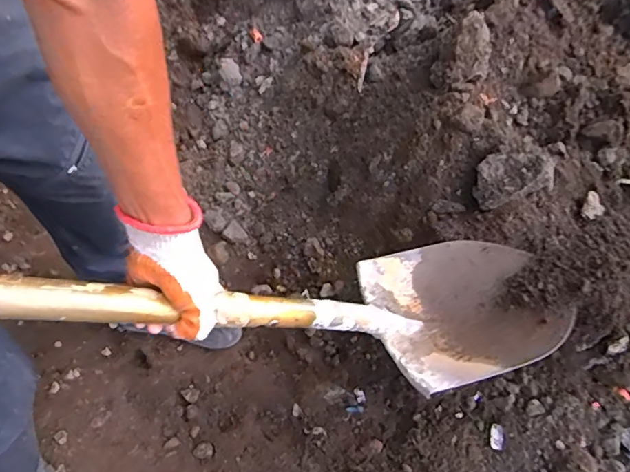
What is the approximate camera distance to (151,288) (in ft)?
1.54

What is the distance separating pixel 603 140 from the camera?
94.7 cm

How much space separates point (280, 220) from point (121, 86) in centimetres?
76.7

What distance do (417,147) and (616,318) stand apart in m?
0.42

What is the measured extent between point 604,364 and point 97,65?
0.85 meters

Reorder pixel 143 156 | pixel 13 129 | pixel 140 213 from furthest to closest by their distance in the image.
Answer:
1. pixel 13 129
2. pixel 140 213
3. pixel 143 156

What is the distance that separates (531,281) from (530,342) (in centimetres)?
10.3

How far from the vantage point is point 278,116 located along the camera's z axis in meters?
1.15

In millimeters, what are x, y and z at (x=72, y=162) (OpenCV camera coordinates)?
(-273, -82, 543)

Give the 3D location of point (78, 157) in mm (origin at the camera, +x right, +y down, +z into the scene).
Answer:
(-268, -88, 544)

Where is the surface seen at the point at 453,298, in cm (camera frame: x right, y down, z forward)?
(20.1, 9.3, 75.5)

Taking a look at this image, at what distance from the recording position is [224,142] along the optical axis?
46.48 inches

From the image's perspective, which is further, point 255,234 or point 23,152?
point 255,234

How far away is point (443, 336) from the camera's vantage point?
71.6 centimetres

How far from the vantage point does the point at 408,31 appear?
43.90 inches

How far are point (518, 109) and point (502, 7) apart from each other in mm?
205

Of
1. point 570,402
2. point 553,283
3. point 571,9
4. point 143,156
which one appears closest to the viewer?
point 143,156

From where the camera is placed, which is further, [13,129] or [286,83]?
[286,83]

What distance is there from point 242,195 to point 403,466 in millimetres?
650

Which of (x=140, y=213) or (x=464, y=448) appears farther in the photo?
(x=464, y=448)

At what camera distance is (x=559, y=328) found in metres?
0.69

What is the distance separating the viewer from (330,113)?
1084 millimetres

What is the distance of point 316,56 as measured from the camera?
1147 millimetres
